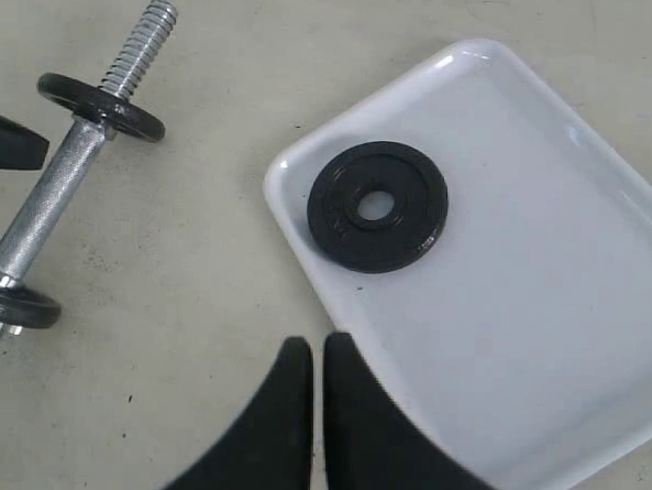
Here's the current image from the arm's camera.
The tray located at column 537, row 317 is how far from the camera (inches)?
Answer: 12.3 inches
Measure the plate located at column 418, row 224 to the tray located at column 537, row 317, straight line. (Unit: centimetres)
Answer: 8.6 centimetres
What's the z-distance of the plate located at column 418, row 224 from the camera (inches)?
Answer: 13.3 inches
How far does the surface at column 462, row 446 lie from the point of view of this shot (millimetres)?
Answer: 299 millimetres
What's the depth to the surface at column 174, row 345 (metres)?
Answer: 0.366 metres
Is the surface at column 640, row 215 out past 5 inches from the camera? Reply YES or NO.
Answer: YES
